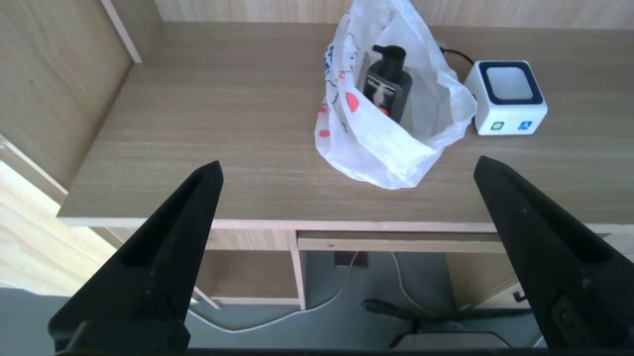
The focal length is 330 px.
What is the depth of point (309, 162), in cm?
47.8
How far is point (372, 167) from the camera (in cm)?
42.3
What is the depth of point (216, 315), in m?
1.004
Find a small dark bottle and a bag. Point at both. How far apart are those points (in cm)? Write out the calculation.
Small dark bottle: at (388, 80), depth ≈ 43.9 cm
Bag: at (383, 152), depth ≈ 41.2 cm
Gap across the image ≈ 10.0 cm
Depth gap = 43.9 − 41.2 = 2.7 cm
Distance = √(gap across the image² + depth gap²) = √(10.0² + 2.7²) = 10.4 cm
